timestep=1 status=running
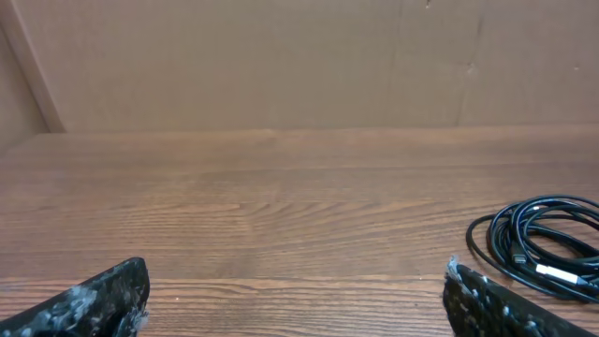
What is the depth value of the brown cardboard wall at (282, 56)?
Approx. 21.9 inches
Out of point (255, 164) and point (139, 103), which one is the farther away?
Point (139, 103)
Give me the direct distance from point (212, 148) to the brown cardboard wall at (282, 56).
Approx. 8.3 inches
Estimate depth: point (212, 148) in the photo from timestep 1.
Approx. 21.7 inches
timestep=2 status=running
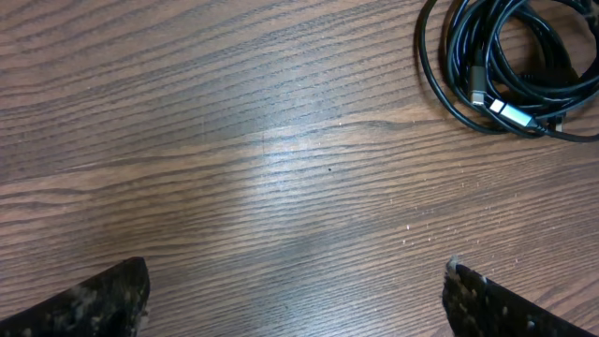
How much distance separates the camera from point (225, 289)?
Approx. 7.5 inches
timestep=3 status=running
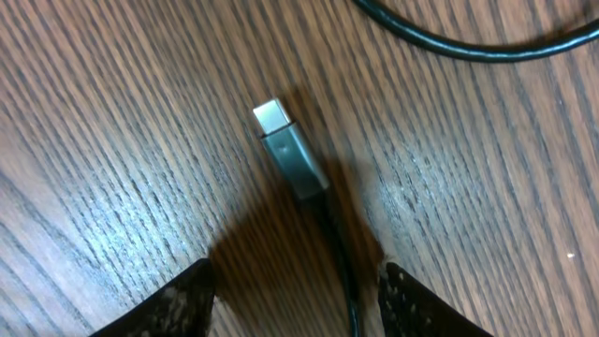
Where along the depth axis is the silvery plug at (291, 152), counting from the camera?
Approx. 3.3 inches
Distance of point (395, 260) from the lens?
Approx. 3.9 inches
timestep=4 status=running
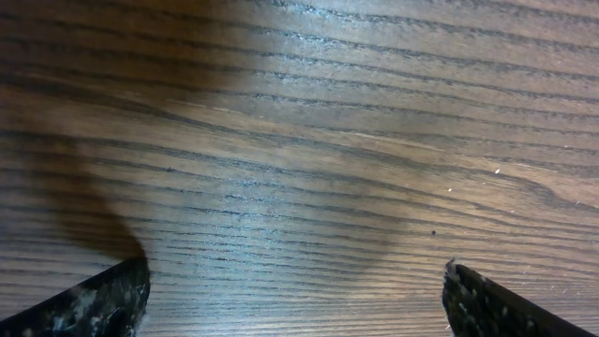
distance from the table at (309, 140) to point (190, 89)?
Approx. 1.4 inches
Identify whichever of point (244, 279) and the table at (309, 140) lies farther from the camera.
Point (244, 279)
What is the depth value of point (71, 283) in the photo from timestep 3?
Approx. 3.9 inches
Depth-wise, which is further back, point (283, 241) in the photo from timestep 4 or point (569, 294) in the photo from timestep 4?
Point (569, 294) in the photo from timestep 4
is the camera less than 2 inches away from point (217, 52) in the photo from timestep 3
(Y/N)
N
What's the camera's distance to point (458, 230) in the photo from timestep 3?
Approx. 3.8 inches
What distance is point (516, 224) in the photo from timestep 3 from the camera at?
Approx. 3.8 inches
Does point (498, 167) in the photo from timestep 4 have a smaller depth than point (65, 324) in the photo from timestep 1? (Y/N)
N
